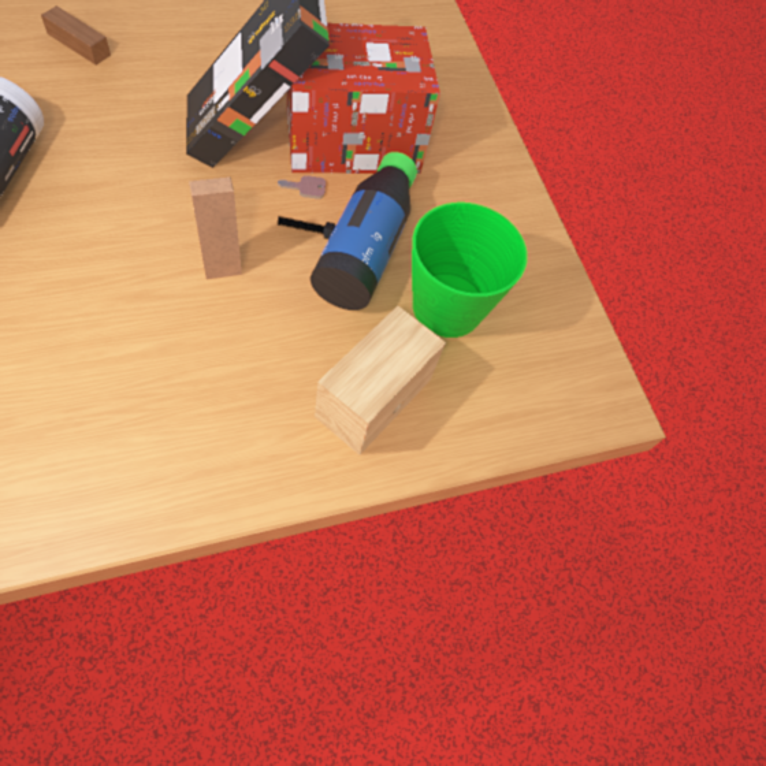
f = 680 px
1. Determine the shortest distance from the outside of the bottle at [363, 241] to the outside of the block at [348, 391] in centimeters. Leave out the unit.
2.7
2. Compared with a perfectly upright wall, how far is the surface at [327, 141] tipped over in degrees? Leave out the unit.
0
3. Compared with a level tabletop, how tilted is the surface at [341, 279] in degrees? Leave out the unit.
90
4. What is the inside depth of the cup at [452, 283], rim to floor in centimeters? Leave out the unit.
6.7
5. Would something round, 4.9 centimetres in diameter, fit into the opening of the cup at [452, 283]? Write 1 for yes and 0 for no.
1
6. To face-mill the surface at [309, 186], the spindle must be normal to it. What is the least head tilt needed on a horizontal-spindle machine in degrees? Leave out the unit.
90
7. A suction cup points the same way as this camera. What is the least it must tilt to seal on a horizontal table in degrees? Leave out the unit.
28
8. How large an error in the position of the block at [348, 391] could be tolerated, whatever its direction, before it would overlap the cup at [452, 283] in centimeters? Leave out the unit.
2.2
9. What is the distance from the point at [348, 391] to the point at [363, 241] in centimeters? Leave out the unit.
12.3
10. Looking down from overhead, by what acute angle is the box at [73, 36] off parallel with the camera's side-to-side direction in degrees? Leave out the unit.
35
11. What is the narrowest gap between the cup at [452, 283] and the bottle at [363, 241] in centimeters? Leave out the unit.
2.1
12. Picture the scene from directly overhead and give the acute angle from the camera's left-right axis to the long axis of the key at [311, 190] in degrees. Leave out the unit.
3
